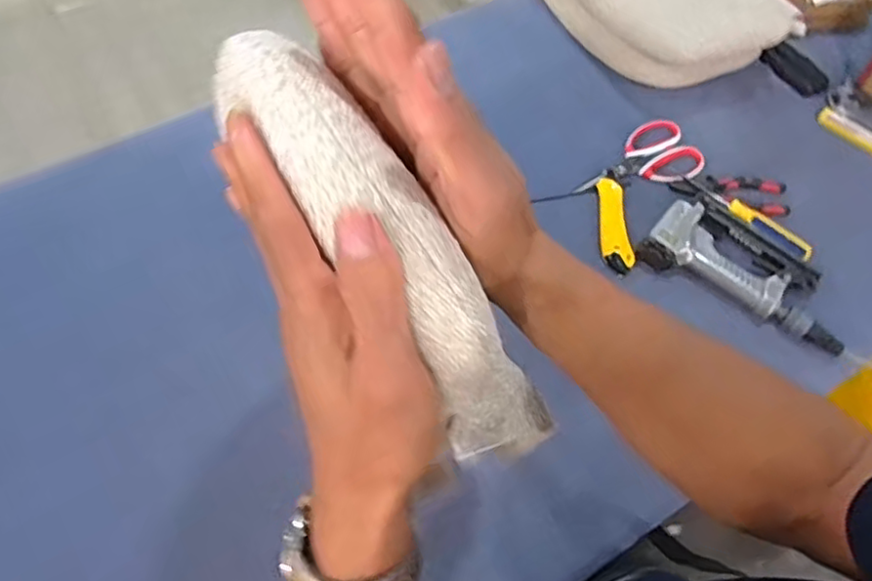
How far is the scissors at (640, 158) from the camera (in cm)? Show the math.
Edge pixels: (578, 186), (699, 174)
Physical span parallel to the image plane ~ 16.8 cm
Span in the image = sqrt((699 - 578)**2 + (186 - 174)**2) = 122 px
Focal length ~ 650 px
Depth = focal length * physical span / span in the image = 650 * 16.8 / 122 = 89.5 cm
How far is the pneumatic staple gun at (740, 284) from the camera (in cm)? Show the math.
Edge pixels: (636, 249), (846, 350)
Physical span parallel to the image plane ~ 29.1 cm
Span in the image = sqrt((846 - 636)**2 + (350 - 249)**2) = 233 px
Depth = focal length * physical span / span in the image = 650 * 29.1 / 233 = 81.2 cm
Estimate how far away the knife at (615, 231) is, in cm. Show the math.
Edge pixels: (604, 176), (621, 274)
Physical span parallel to the image plane ~ 12.8 cm
Span in the image = sqrt((621 - 604)**2 + (274 - 176)**2) = 99 px
Depth = focal length * physical span / span in the image = 650 * 12.8 / 99 = 84.0 cm
